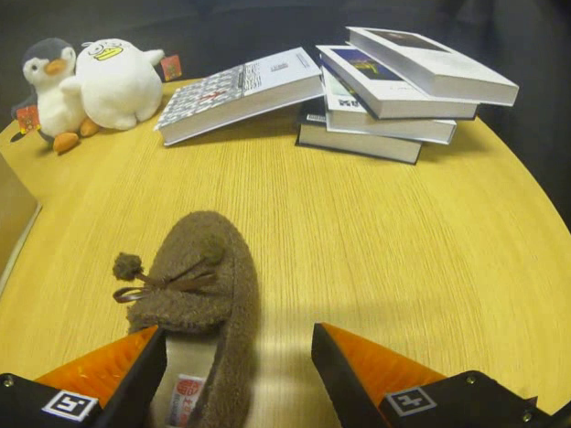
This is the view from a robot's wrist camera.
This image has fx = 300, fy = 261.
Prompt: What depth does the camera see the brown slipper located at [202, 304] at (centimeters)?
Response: 17.6 cm.

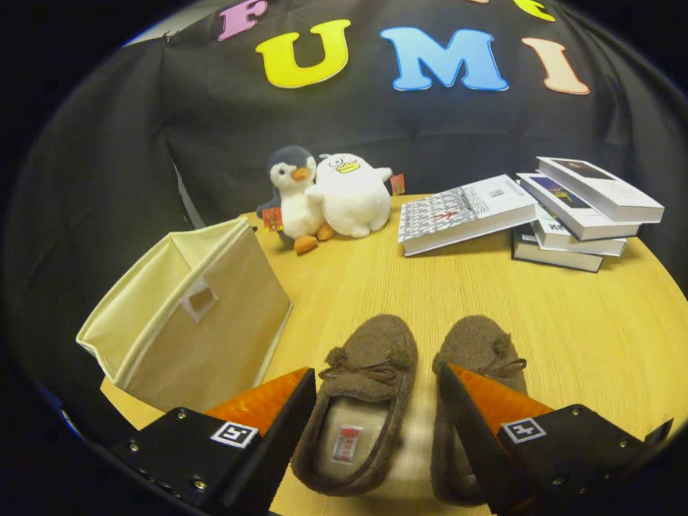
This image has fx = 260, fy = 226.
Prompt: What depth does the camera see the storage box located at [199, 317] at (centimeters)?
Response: 22.0 cm.

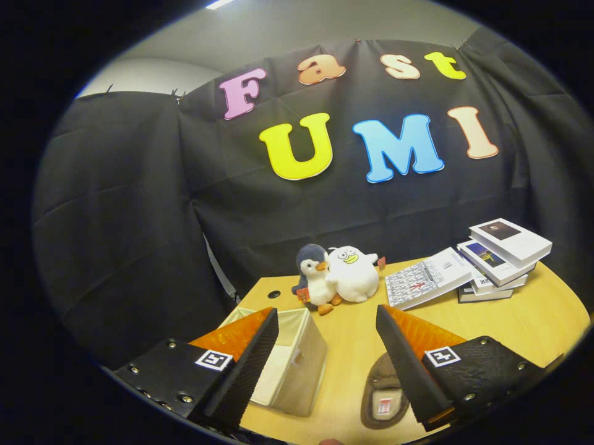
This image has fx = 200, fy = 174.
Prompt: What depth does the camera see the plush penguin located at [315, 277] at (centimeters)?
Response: 57.5 cm.

